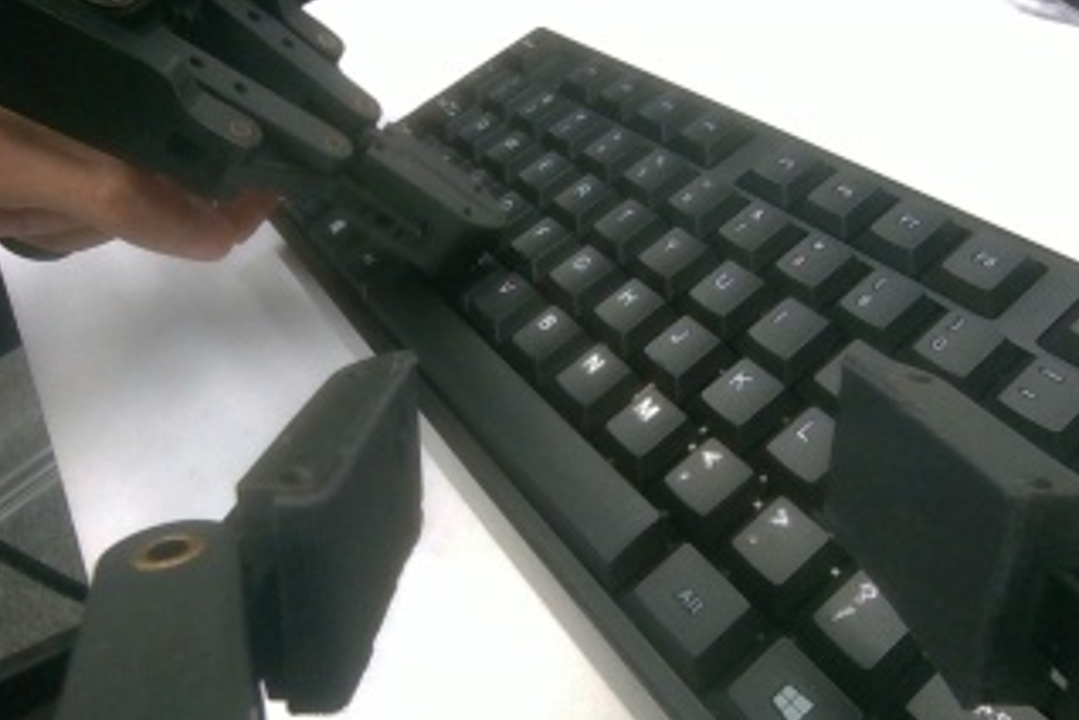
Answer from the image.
<question>Which has the larger distance to the camera, the space bar or the keyboard?
1: the keyboard
2: the space bar</question>
<answer>1</answer>
<question>Measure the straight-line distance from the keyboard seen at 710,259 to the space bar seen at 598,514.
1: 5 centimeters
2: 7 centimeters
3: 3 centimeters</question>
<answer>2</answer>
<question>Does the width of the space bar exceed 3.8 centimeters?
1: Yes
2: No</question>
<answer>2</answer>
